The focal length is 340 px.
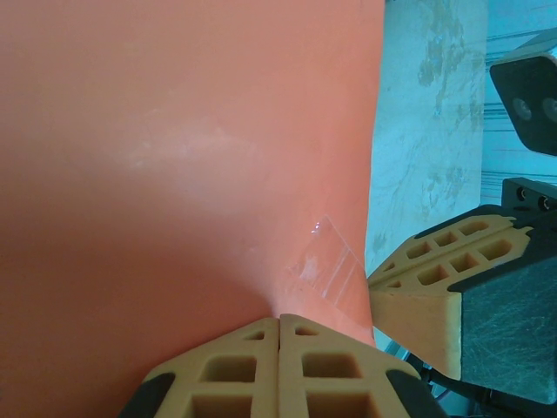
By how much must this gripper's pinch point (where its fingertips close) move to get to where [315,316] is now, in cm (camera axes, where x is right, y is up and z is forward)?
(1.2, 0.1, 1.0)

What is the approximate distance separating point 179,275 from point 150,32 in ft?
0.145

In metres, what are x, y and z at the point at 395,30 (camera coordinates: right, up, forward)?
(0.093, 0.135, 0.259)

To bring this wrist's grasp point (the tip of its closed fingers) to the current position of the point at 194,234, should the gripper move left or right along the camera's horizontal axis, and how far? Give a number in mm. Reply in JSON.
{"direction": "left", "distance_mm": 17}

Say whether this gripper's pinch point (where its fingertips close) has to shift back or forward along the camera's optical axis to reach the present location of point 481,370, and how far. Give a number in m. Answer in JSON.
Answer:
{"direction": "forward", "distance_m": 0.024}

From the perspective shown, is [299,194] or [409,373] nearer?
[409,373]

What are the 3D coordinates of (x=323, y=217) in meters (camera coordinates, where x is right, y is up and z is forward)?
(0.014, -0.003, 0.100)

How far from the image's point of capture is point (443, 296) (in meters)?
0.113

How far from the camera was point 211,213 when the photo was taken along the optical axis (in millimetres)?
70

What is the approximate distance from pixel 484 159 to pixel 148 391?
0.634 m

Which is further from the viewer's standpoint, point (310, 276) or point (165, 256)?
point (310, 276)

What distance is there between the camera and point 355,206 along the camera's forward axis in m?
0.114

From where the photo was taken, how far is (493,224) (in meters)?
0.135

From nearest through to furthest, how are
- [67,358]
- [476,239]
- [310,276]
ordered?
1. [67,358]
2. [310,276]
3. [476,239]

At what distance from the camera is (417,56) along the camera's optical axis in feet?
0.965

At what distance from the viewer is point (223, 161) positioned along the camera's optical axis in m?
0.070

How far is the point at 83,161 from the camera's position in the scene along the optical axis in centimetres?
5.2

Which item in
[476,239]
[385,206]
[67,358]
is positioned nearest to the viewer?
[67,358]

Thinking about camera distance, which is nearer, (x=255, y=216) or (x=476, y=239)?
(x=255, y=216)

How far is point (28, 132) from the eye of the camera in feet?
0.153

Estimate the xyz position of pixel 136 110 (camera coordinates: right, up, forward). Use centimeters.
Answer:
(-2.3, 1.6, 5.7)

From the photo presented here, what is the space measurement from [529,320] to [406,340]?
0.041m

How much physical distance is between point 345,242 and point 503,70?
92 mm

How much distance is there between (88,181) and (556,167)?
64.6 centimetres

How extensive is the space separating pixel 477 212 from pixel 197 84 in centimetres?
13.7

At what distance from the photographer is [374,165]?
0.872 ft

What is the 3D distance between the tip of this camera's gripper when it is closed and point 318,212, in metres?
0.035
